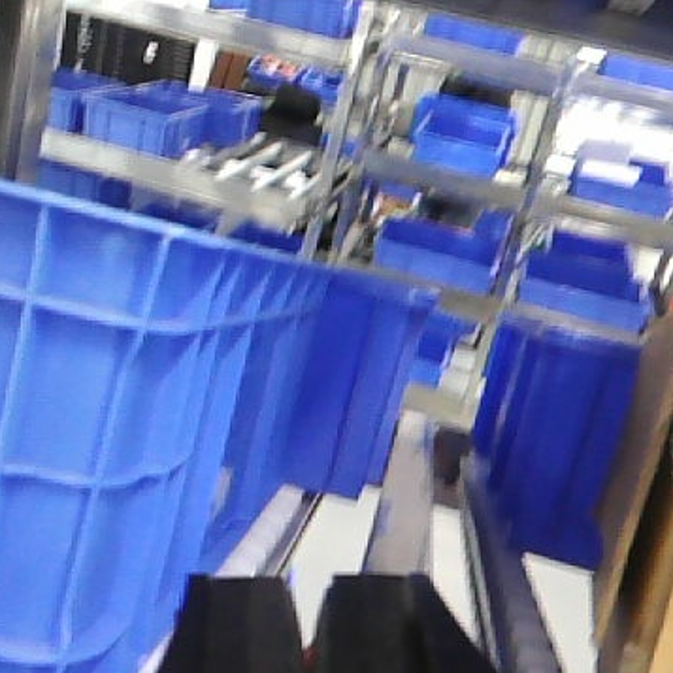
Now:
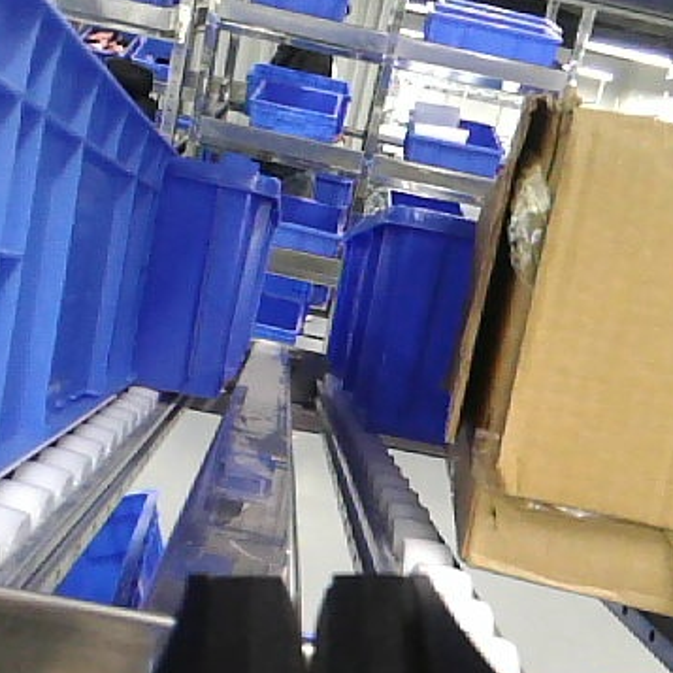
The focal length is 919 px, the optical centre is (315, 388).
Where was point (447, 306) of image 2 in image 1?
[603, 430]
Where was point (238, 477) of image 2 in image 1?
hidden
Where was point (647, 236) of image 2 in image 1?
out of view
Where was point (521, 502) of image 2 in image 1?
out of view
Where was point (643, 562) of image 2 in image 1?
out of view
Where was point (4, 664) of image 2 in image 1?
out of view
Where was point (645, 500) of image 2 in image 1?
out of view
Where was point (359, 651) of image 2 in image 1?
on the gripper
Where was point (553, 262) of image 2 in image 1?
out of view
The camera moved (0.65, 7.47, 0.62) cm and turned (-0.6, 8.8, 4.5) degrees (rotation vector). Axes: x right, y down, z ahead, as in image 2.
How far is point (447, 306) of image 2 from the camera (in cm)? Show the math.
Match in image 1: (603, 430)
Lens distortion: small
Corrected for the turn = (603, 430) rotated by (0.6, -8.8, -4.5) degrees = (456, 403)
Disparity in y = 403 - 306 = 97 px
Pixels from centre = 403 - 388 = 15 px
Depth = (focal length × move down - pixels from centre × move ahead) / disparity = (919 × 7.47 - 15 × 0.62) / 97 = (6864.93 - 9.3) / 97 = 6855.63 / 97 = 70.7 cm
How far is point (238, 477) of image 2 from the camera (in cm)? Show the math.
Match in image 1: hidden, so can't triangulate
Depth ≈ 36.4 cm
